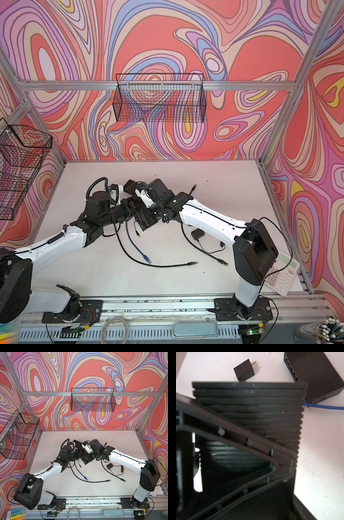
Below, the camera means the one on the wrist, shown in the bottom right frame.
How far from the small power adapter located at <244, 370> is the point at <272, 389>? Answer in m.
0.255 m
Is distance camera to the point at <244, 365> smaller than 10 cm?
No
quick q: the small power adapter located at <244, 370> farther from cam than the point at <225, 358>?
No
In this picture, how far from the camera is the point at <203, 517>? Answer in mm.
57 mm
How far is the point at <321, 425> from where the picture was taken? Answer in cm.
24.0 cm
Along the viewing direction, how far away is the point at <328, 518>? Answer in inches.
8.3 in
